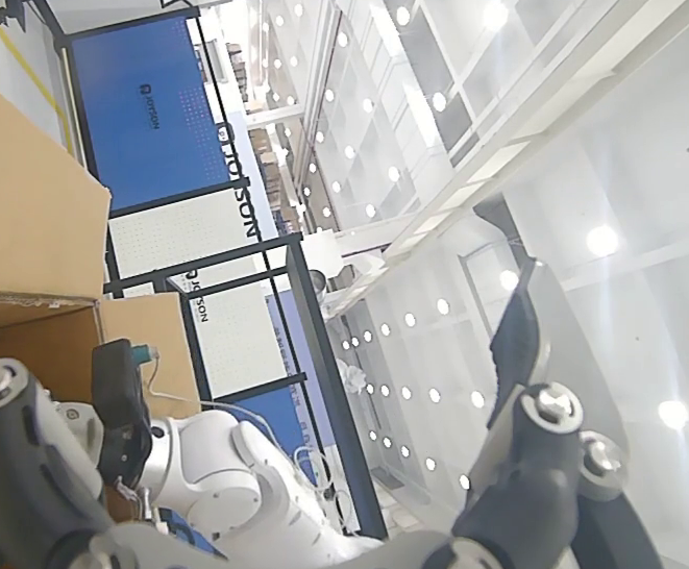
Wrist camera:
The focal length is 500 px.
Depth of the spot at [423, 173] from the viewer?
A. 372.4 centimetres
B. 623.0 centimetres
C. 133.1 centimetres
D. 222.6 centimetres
B. 623.0 centimetres
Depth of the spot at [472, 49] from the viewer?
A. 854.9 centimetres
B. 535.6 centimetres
B. 535.6 centimetres
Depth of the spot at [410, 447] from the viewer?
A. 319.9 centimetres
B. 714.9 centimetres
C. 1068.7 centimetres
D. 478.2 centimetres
B. 714.9 centimetres
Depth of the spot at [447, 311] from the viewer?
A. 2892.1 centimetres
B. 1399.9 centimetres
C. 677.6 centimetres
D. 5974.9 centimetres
C. 677.6 centimetres
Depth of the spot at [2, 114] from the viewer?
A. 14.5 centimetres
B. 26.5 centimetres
B. 26.5 centimetres
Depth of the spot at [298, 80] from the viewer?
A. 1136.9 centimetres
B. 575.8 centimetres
B. 575.8 centimetres
